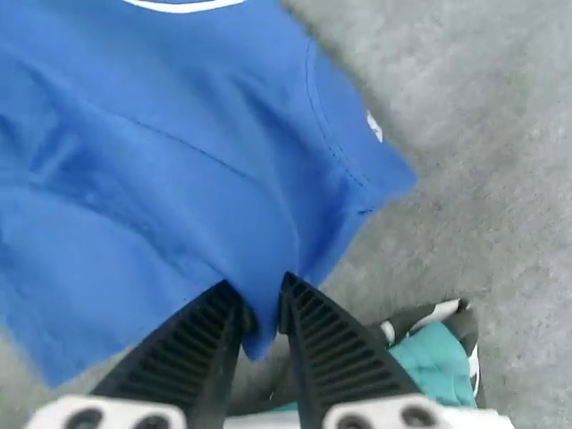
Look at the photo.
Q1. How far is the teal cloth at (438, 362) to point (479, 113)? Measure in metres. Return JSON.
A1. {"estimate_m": 0.144}

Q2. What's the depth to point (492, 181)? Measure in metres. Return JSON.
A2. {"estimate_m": 0.244}

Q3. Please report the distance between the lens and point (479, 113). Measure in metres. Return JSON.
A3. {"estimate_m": 0.230}

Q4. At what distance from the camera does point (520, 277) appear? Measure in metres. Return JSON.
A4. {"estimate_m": 0.269}

